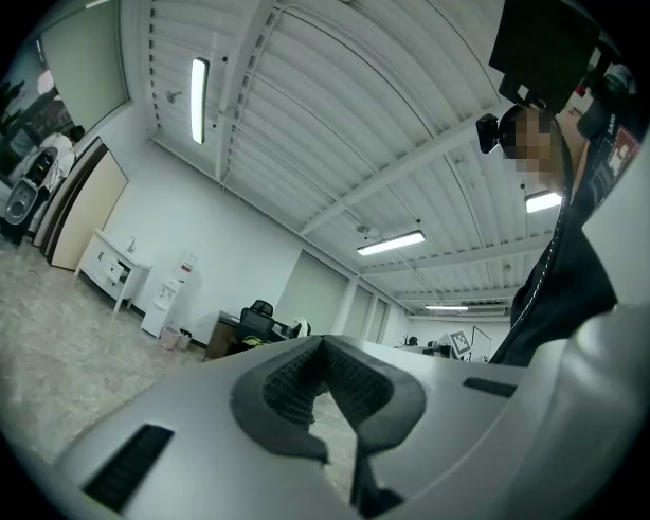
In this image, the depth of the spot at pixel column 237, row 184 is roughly 2.6 metres.
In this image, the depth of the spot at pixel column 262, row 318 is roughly 2.1 metres.
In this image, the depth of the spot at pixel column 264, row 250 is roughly 2.9 metres.
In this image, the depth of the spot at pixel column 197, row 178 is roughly 2.3 metres.
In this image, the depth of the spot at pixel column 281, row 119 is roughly 1.4 metres.
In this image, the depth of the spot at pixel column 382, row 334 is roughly 4.5 metres.
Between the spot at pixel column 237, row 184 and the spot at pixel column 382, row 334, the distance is 5.4 metres.
